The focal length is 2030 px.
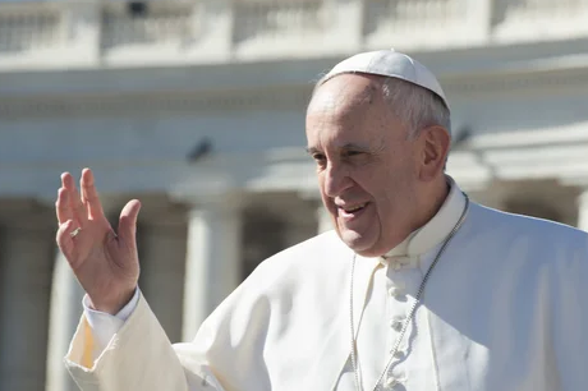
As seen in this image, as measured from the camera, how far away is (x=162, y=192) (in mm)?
50566

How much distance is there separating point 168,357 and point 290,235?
4321cm

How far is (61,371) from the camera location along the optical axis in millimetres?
50440

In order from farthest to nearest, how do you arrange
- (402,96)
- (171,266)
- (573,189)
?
(171,266) → (573,189) → (402,96)

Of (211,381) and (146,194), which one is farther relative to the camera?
(146,194)

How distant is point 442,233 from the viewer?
999 cm

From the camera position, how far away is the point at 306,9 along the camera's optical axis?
51213 millimetres

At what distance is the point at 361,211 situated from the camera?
963cm

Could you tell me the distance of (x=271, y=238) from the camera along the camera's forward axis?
5653 cm

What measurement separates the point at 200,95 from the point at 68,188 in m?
40.8

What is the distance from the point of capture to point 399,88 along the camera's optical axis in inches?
382

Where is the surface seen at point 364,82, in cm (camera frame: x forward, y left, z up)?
(970, -34, 54)

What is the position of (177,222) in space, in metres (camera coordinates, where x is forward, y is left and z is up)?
(54.59, 3.15, -0.74)

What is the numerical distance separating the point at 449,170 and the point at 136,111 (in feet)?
30.9

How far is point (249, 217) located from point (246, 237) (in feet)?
7.82

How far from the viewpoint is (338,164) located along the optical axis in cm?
959

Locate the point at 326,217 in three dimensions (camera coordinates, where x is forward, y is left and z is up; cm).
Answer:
(4702, -76, -52)

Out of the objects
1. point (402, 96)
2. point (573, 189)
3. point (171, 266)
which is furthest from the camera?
point (171, 266)

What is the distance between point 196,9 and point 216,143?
4.12 meters

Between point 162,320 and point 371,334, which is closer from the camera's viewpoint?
point 371,334

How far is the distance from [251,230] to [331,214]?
153ft

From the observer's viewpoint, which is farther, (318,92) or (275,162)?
(275,162)

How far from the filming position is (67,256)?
959 centimetres
